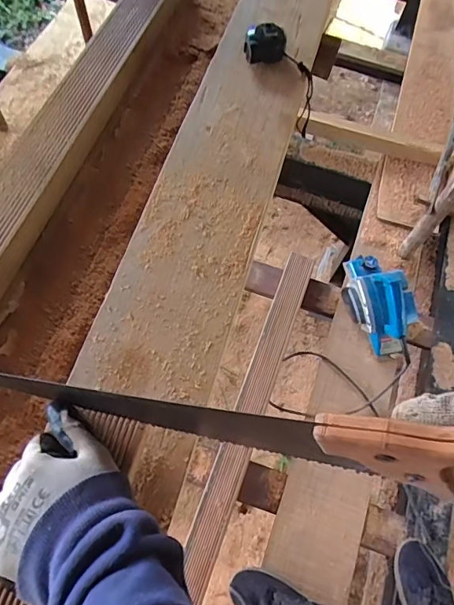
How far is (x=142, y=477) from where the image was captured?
44.2 cm

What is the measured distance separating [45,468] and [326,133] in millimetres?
1306

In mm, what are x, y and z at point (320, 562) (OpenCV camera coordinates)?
(195, 543, 962)

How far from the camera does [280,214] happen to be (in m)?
2.406

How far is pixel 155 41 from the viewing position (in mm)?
773

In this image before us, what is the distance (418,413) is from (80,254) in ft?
1.508

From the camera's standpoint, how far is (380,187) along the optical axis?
4.414 feet

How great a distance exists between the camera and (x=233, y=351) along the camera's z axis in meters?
2.059

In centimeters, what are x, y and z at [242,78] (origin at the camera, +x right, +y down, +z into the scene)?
(2.4, -34.4, 69.4)

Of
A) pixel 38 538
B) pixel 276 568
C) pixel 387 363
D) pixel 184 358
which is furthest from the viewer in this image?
pixel 387 363

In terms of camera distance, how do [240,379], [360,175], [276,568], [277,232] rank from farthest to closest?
[277,232], [240,379], [360,175], [276,568]

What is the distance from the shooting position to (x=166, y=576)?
0.292 m

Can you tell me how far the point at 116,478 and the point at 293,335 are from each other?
181.6 cm

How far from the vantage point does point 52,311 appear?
56.0 cm

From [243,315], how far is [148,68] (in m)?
1.478

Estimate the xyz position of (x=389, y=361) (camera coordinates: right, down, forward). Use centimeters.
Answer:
(40.4, 14.6, 112.8)

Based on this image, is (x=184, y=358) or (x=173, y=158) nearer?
(x=184, y=358)

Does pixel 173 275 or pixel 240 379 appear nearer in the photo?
pixel 173 275

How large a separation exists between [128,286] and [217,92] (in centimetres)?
35.6

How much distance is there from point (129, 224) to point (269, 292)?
0.675 m

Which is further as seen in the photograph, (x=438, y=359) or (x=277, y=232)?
(x=277, y=232)

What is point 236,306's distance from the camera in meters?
0.525

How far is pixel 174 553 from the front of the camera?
1.056 ft
